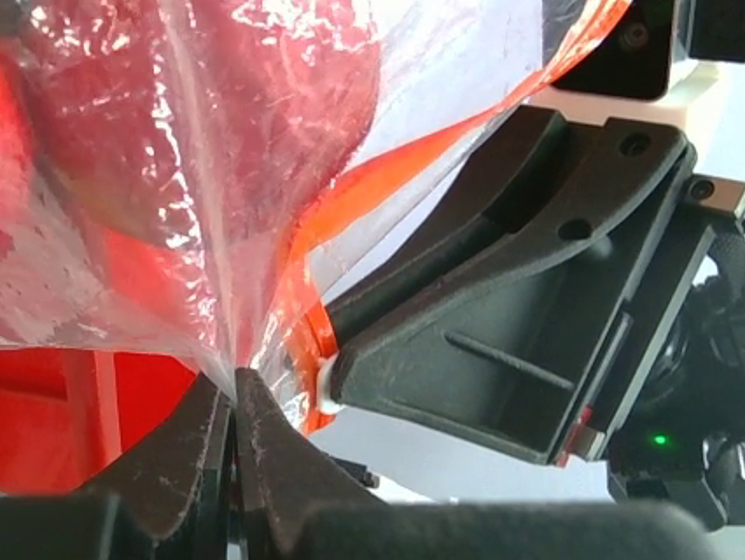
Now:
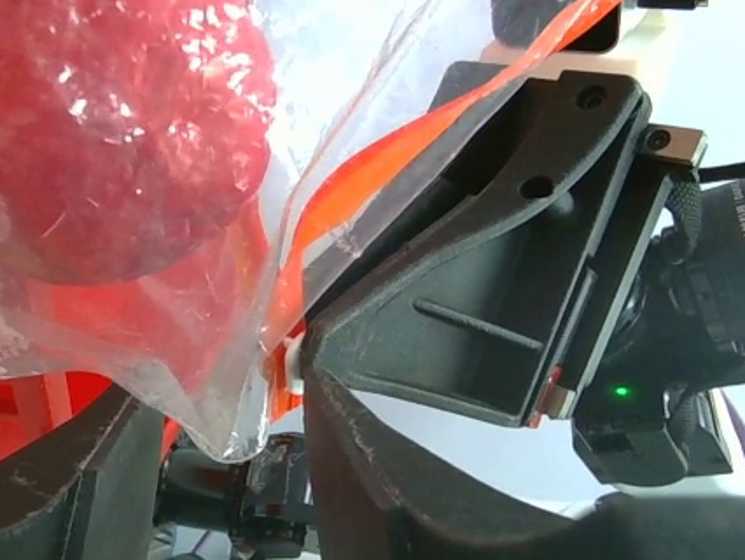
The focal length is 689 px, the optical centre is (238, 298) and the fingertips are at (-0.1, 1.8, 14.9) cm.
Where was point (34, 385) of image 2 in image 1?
[84, 369]
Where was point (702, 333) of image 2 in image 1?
[744, 385]
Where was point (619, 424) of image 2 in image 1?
[656, 471]
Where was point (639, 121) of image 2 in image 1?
[683, 171]
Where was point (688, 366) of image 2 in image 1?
[729, 417]
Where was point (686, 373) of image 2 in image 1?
[727, 424]
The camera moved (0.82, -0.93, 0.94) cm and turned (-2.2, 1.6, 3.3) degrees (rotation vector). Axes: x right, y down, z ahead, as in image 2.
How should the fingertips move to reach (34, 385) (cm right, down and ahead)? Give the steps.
In image 1: (84, 369)
Lens distortion: small
Without the rotation = (84, 369) rotated by (2.2, -1.6, -3.3) degrees = (68, 352)
Disparity in x = 68 - 34 = 34 px
Pixels from centre = 68 - 238 = -170 px
Depth = (focal length × move right - pixels from centre × move ahead) / disparity = (689 × 0.82 - (-170) × 0.94) / 34 = (564.98 - (-159.8)) / 34 = 724.78 / 34 = 21.3 cm
Right of the camera = (x - centre x) × depth / focal length = (34 - 238) × 21.3 / 689 = -6.3 cm
Down from the camera = (y - centre y) × depth / focal length = (385 - 298) × 21.3 / 689 = 2.7 cm
Offset = (right, down, depth) - fingertips = (-6.3, 2.7, 21.3) - (-0.1, 1.8, 14.9) = (-6.2, 0.9, 6.4) cm
Would closing now pinch that exact spot? no
